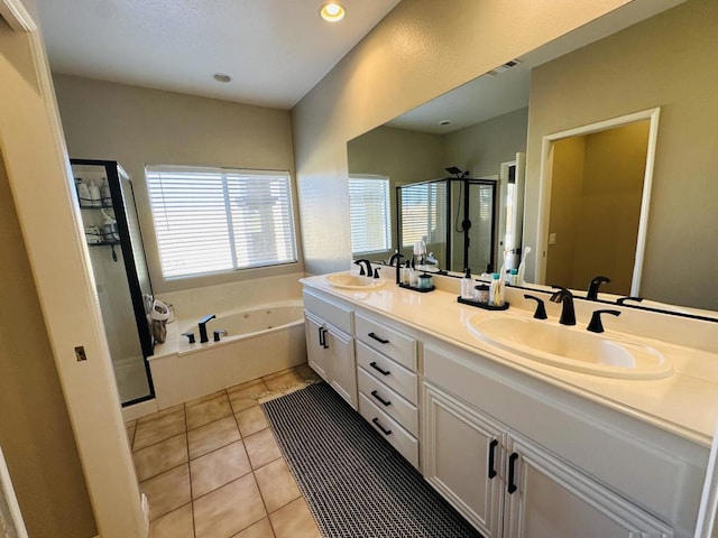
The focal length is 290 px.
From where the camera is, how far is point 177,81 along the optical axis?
2.61m

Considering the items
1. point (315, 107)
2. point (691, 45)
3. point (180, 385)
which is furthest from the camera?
point (315, 107)

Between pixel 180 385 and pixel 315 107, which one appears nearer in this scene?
pixel 180 385

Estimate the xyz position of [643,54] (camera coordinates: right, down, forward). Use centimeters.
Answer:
(98, -74, 99)

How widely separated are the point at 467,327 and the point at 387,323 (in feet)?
1.34

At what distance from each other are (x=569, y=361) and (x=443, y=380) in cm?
47

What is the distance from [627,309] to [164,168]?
3651 mm

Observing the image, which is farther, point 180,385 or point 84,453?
point 180,385

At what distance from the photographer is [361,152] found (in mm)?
2348

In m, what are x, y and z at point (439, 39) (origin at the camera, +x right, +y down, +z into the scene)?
(0.44, -1.27, 1.59)

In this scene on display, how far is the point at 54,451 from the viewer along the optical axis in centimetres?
113

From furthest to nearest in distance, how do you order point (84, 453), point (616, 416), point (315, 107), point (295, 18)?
point (315, 107) → point (295, 18) → point (84, 453) → point (616, 416)

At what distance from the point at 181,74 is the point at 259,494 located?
3213 mm

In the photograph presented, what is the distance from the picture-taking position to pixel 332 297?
6.62ft

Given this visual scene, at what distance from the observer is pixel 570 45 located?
1.14m

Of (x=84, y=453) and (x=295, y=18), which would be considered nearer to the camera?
(x=84, y=453)

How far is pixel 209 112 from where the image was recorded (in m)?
2.98

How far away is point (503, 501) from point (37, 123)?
6.78 feet

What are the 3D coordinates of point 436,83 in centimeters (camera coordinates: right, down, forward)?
(45, -107, 165)

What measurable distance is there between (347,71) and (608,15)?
1794 millimetres

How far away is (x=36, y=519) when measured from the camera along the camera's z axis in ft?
3.70

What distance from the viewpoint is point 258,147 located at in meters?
3.28

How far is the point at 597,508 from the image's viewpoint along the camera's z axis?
77 cm
